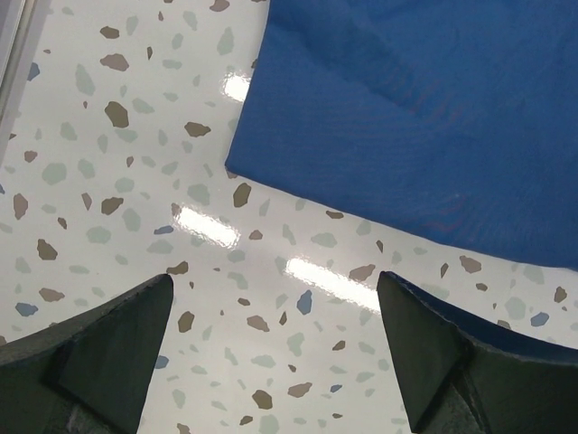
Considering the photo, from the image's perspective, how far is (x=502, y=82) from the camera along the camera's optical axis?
10.24 inches

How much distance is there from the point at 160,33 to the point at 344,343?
0.936ft

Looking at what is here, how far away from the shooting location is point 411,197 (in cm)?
27.6

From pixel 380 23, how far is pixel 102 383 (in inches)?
10.61

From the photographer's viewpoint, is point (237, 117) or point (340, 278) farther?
point (340, 278)

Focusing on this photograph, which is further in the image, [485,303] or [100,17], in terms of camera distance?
[485,303]

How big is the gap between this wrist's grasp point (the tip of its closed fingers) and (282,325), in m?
0.164

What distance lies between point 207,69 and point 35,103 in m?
0.137

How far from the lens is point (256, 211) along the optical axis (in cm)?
28.2

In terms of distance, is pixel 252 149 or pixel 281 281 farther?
pixel 281 281

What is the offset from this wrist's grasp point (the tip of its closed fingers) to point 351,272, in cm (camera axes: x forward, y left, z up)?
(14.1, -5.5, -1.9)

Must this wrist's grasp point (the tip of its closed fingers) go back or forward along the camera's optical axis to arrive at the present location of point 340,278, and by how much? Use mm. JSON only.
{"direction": "forward", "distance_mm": 143}

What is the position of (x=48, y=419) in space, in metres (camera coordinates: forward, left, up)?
(0.072, 0.051, -0.041)

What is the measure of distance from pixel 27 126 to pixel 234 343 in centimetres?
24.0

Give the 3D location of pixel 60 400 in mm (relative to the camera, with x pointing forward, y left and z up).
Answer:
(75, 51, -39)

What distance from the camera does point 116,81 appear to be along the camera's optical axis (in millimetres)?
266

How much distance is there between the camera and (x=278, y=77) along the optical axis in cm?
25.9

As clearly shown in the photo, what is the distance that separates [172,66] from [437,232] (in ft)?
0.796

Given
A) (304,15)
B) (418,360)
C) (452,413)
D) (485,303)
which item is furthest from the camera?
(485,303)

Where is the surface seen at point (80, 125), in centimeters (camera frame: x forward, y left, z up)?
(27.2, 16.7, 7.4)

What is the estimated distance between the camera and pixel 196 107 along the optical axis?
268mm

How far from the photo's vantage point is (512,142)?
0.268 meters

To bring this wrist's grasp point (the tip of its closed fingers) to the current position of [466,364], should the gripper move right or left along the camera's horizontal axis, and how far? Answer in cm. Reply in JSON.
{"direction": "right", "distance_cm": 4.6}

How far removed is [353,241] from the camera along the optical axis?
285 mm

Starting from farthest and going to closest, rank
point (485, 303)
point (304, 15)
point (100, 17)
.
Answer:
point (485, 303) → point (100, 17) → point (304, 15)

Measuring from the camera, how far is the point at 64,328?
0.089 m

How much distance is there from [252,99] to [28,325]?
272 mm
